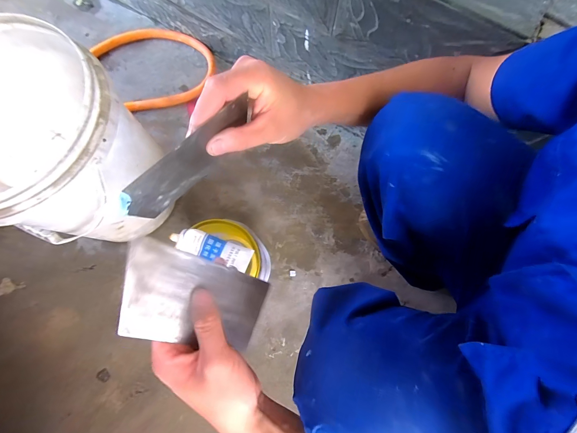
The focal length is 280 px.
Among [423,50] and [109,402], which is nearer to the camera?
[423,50]

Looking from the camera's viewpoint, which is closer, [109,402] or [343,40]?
[343,40]

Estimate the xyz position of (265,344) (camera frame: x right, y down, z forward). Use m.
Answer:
(-0.050, 0.278, 0.606)

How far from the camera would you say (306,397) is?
23.7 cm

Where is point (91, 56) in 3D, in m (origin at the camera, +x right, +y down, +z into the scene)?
(-0.286, -0.232, 0.407)

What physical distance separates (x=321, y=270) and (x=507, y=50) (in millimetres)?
487

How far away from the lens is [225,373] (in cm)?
22.5

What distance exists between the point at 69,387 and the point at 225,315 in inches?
23.29

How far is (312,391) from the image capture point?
23.0 centimetres

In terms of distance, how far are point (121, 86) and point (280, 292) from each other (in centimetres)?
69.9

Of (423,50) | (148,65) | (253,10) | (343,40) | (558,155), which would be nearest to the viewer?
(558,155)

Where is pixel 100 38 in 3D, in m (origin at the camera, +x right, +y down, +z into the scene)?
(-0.554, -0.523, 0.826)

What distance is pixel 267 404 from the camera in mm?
271

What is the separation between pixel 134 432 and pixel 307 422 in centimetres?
54.8

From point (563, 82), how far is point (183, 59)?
0.847 meters

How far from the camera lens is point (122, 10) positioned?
0.834 meters

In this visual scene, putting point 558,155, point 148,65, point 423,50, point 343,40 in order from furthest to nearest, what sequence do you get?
point 148,65, point 343,40, point 423,50, point 558,155

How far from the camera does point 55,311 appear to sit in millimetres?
639

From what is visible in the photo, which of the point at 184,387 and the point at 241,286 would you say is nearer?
the point at 184,387

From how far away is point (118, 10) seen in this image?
0.838 meters

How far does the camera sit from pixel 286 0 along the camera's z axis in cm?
51.4

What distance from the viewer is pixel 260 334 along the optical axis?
608mm
